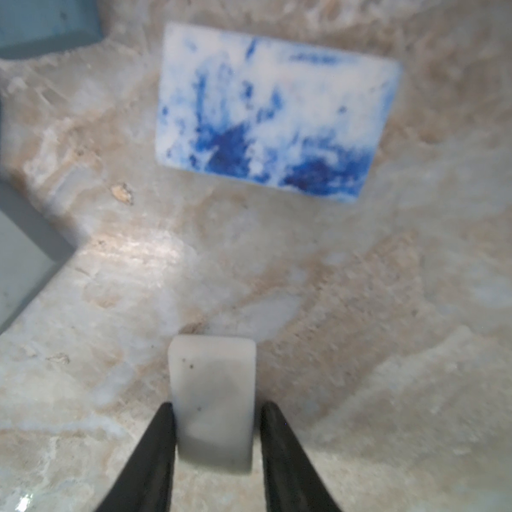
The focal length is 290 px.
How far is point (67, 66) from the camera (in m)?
0.067
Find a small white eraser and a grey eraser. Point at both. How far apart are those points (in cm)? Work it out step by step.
Small white eraser: pixel (212, 363), depth ≈ 8.2 cm
Grey eraser: pixel (1, 254), depth ≈ 7.6 cm
Difference across the image ≈ 6.2 cm
Depth difference = 8.2 - 7.6 = 0.6 cm
Total distance = √(difference across the image² + depth difference²) = √(6.2² + 0.6²) = 6.2 cm
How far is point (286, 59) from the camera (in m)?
0.053
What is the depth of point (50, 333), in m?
0.095
